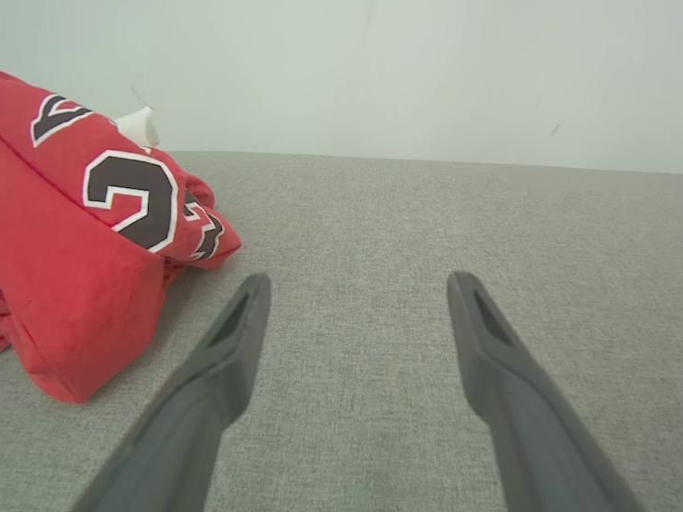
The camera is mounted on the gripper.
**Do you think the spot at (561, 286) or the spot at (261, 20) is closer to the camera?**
The spot at (561, 286).

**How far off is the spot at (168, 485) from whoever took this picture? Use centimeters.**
6.2 cm.

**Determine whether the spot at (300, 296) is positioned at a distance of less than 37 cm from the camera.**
Yes.

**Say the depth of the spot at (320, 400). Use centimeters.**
20.8 cm.

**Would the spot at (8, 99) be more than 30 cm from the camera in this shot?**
No.

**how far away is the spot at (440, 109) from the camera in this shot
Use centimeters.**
61.3 cm.

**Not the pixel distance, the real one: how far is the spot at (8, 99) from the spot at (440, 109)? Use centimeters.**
51.1 cm.

